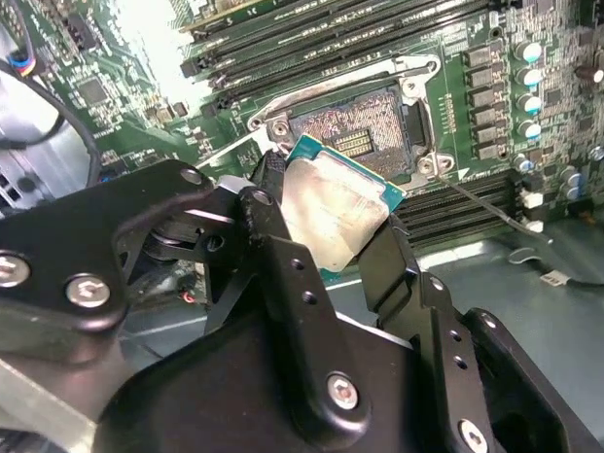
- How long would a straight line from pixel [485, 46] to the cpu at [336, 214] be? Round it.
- 12 centimeters
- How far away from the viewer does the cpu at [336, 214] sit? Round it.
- 14 centimeters
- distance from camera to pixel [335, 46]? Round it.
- 18 centimeters
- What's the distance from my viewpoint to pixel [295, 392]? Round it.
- 6 centimeters
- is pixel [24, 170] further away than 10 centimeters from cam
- Yes
